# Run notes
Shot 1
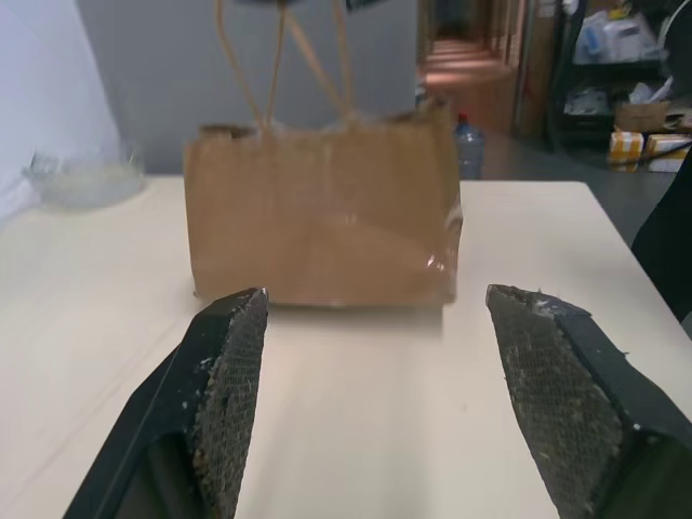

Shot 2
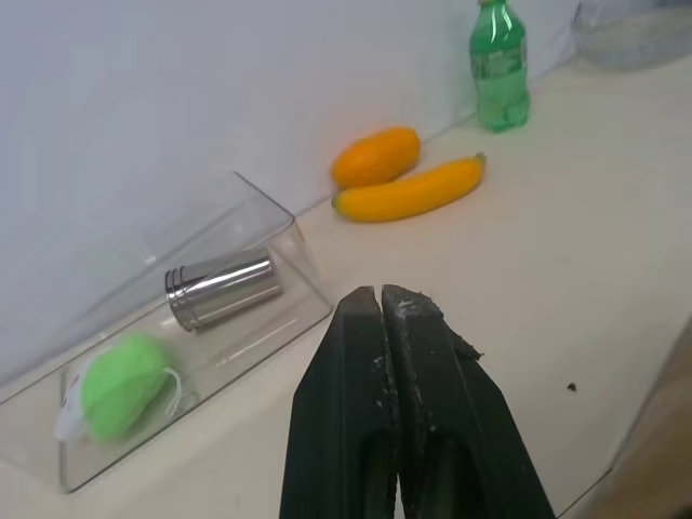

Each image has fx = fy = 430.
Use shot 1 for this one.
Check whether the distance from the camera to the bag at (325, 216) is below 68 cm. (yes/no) Yes
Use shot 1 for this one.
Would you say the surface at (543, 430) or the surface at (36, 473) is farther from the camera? surface at (36, 473)
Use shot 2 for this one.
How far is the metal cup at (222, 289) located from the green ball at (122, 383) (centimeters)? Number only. 10.5
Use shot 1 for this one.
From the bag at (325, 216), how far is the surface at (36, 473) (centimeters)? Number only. 23.1
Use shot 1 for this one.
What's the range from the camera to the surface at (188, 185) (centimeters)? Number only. 32.3
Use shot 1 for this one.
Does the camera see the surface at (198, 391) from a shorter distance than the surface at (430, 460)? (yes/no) Yes
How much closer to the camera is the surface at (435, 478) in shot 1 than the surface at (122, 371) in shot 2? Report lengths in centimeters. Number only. 9.1
